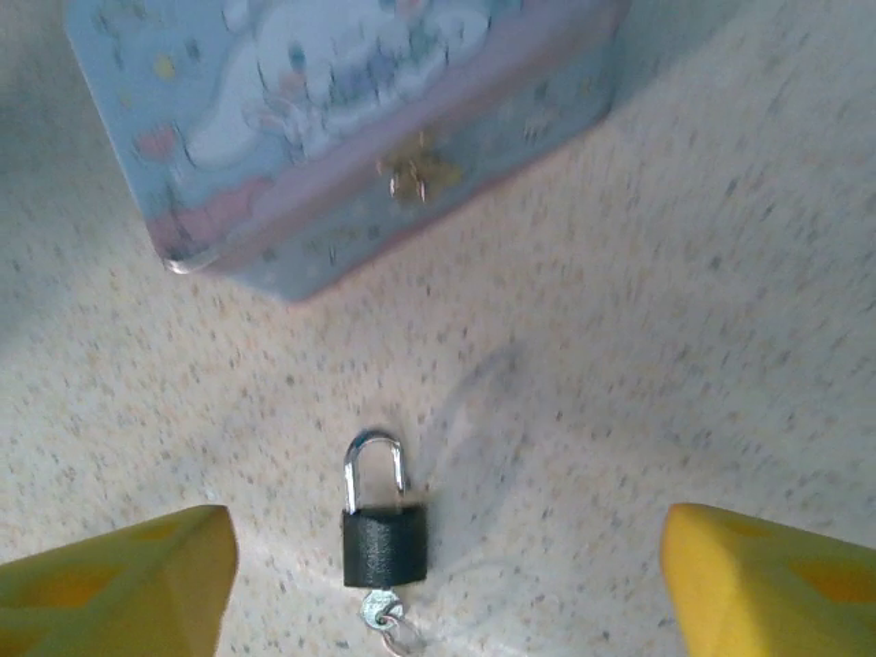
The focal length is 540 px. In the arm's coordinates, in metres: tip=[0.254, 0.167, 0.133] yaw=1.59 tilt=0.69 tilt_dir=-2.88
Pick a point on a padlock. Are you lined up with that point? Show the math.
Padlock: pixel (385, 545)
Where the gripper would land if it went straight down: (505, 481)
Error right in the picture ≈ -0.045 m
Error up in the picture ≈ -0.023 m
Picture right, in the arm's axes = (cos(yaw), sin(yaw)) = (cos(1.59), sin(1.59)) = (-0.019, 1.000)
Picture up, in the arm's axes = (-sin(yaw), cos(yaw)) = (-1.000, -0.019)
Move = error right × picture right + error up × picture up = -0.045 × (-0.019, 1.000) + (-0.023) × (-1.000, -0.019) = (0.024, -0.045) m
New position = tip + move = (0.254, 0.167) + (0.024, -0.045) = (0.278, 0.122) m
Distance to move = √(0.024² + (-0.045)²) = 0.051 m
Lined up (within 0.02 m)? 0.051 ≥ 0.02, so no
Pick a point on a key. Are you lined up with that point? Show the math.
Key: pixel (381, 615)
Where the gripper would land if it went straight down: (505, 481)
Error right in the picture ≈ -0.051 m
Error up in the picture ≈ -0.053 m
Picture right, in the arm's axes = (cos(yaw), sin(yaw)) = (cos(1.59), sin(1.59)) = (-0.019, 1.000)
Picture up, in the arm's axes = (-sin(yaw), cos(yaw)) = (-1.000, -0.019)
Move = error right × picture right + error up × picture up = -0.051 × (-0.019, 1.000) + (-0.053) × (-1.000, -0.019) = (0.054, -0.050) m
New position = tip + move = (0.254, 0.167) + (0.054, -0.050) = (0.308, 0.117) m
Distance to move = √(0.054² + (-0.050)²) = 0.074 m
Lined up (within 0.02 m)? 0.074 ≥ 0.02, so no
